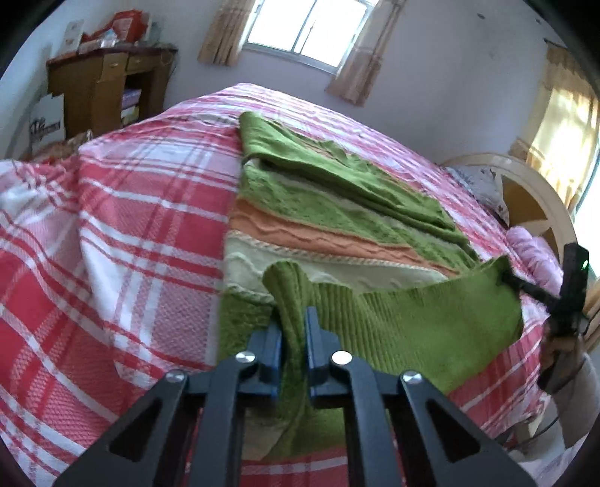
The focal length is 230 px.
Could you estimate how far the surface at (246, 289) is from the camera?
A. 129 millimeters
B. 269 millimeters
A. 129 millimeters
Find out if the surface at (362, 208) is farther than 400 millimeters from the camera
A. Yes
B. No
B. No
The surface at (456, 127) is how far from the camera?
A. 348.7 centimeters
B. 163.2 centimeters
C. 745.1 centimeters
B. 163.2 centimeters
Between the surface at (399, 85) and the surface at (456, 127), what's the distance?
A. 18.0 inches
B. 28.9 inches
B. 28.9 inches
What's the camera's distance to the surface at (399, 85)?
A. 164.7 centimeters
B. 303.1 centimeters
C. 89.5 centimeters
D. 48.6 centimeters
A. 164.7 centimeters
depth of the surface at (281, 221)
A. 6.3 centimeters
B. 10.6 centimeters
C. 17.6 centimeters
C. 17.6 centimeters
